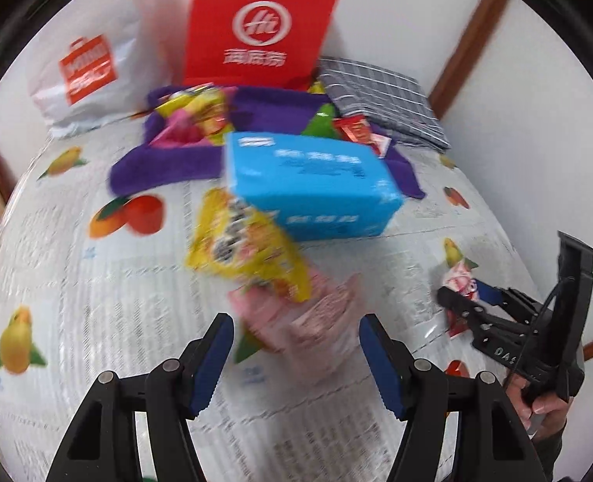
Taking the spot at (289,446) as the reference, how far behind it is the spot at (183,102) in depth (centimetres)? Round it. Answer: 10
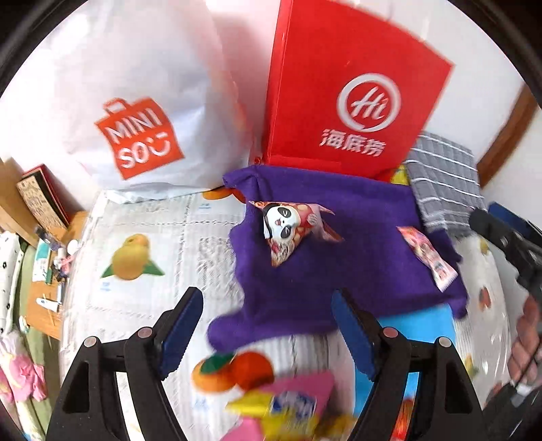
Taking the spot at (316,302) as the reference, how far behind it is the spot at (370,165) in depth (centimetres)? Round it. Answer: 6
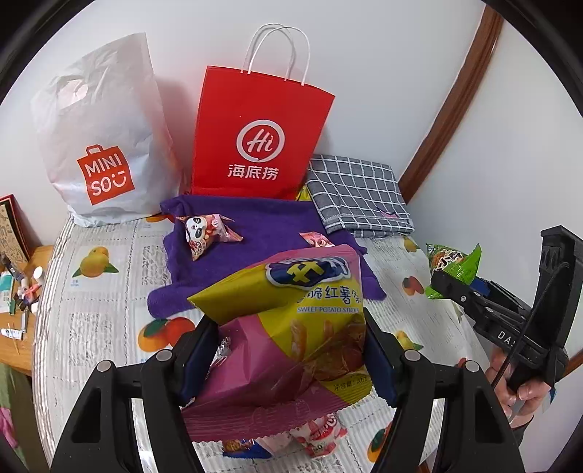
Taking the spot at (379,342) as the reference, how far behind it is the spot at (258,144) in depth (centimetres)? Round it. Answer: 27
